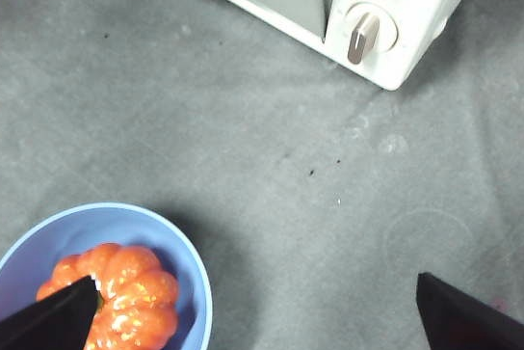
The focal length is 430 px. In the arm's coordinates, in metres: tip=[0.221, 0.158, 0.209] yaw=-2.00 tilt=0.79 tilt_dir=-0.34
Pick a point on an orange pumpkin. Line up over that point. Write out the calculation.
Orange pumpkin: at (136, 317)
Spot straight below the gripper: (277, 339)
Error right in the image ≈ -0.078 m
Error up in the image ≈ 0.007 m
Image right, in the arm's axes = (cos(yaw), sin(yaw)) = (cos(-2.00), sin(-2.00)) = (-0.416, -0.909)
Image up, in the arm's axes = (-sin(yaw), cos(yaw)) = (0.909, -0.416)
Move = error right × image right + error up × image up = -0.078 × (-0.416, -0.909) + 0.007 × (0.909, -0.416) = (0.039, 0.068) m
New position = tip + move = (0.221, 0.158) + (0.039, 0.068) = (0.260, 0.226) m
Distance to move = √(0.039² + 0.068²) = 0.078 m
Lined up already (within 0.02 m)? 0.078 ≥ 0.02, so no
